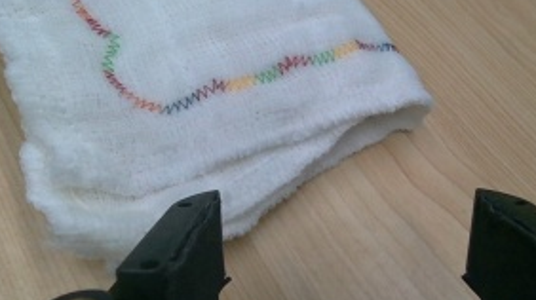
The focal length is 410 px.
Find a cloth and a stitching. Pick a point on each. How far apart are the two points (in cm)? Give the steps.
Cloth: pixel (210, 75), depth ≈ 14.0 cm
Stitching: pixel (295, 61), depth ≈ 14.7 cm
Gap across the image ≈ 3.0 cm
Depth gap = 14.7 - 14.0 = 0.7 cm
Distance = √(gap across the image² + depth gap²) = √(3.0² + 0.7²) = 3.1 cm
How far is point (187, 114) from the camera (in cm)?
13.6
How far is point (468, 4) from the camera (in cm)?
23.2
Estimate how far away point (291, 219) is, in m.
0.152
